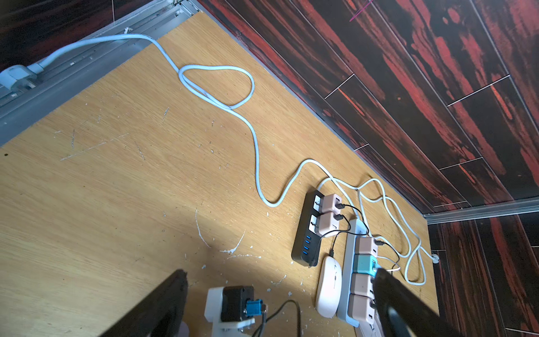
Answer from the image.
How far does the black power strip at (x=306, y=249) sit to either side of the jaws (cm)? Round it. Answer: Right by 6 centimeters.
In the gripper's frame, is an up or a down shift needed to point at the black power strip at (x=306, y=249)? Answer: Down.
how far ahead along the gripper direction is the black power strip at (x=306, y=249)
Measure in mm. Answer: 223 millimeters.
